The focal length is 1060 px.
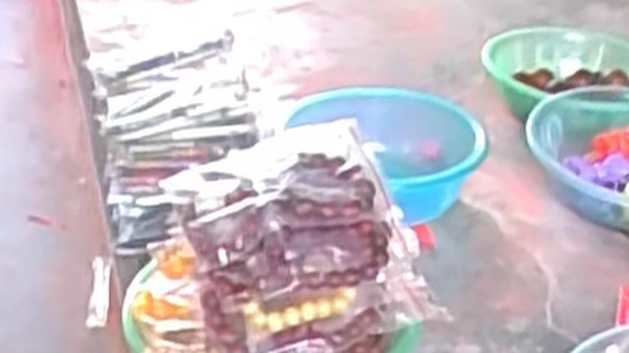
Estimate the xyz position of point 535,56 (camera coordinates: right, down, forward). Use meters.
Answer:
(0.285, -0.154, 1.354)

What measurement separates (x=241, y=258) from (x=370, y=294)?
0.099m

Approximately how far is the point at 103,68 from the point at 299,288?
1.941ft

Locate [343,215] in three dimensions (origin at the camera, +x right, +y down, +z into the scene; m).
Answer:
(0.022, 0.030, 0.792)

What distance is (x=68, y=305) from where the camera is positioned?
1275 millimetres

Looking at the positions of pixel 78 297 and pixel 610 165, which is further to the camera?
pixel 78 297

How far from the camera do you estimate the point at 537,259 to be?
1.031 metres

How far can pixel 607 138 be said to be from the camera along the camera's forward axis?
3.777ft

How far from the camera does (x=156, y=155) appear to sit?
1134 mm

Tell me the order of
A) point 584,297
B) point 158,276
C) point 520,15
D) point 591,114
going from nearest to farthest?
point 158,276, point 584,297, point 591,114, point 520,15

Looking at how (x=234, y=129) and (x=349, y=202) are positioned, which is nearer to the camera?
(x=349, y=202)

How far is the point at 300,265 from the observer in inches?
30.42

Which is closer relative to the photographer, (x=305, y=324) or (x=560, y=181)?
(x=305, y=324)

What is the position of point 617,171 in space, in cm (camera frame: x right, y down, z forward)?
(32.2, -0.5, 110.8)

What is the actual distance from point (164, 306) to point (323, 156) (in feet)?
0.556

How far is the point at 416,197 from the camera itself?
1.033 metres

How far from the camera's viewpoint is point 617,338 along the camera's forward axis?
2.712 feet

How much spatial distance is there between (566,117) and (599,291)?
0.270 meters

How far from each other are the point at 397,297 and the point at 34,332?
587 mm

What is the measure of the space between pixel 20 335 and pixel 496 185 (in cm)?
56.8

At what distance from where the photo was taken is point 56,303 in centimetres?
127.3

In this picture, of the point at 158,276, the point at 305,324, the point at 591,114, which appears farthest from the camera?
the point at 591,114

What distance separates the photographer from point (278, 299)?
767mm
